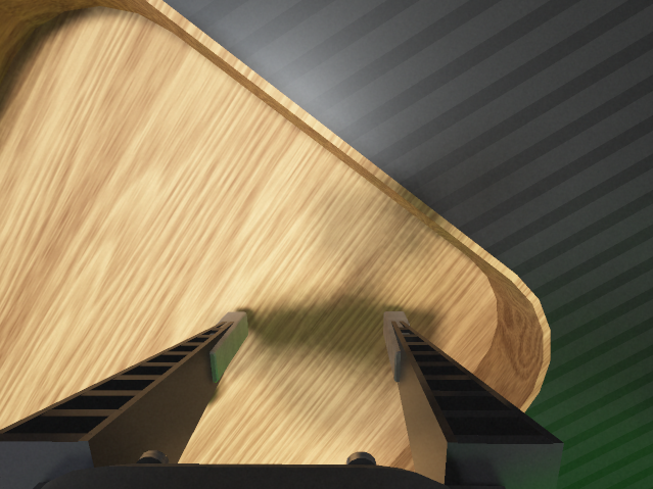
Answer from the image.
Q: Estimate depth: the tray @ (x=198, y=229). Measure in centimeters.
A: Roughly 13.6 cm
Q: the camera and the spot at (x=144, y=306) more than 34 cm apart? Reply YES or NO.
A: NO
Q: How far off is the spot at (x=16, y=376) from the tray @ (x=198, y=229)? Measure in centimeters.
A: Roughly 11.5 cm
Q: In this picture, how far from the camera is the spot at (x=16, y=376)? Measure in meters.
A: Roughly 0.150 m
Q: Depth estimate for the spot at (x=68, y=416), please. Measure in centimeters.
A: Roughly 6.5 cm
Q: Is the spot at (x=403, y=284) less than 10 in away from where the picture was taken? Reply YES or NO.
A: YES
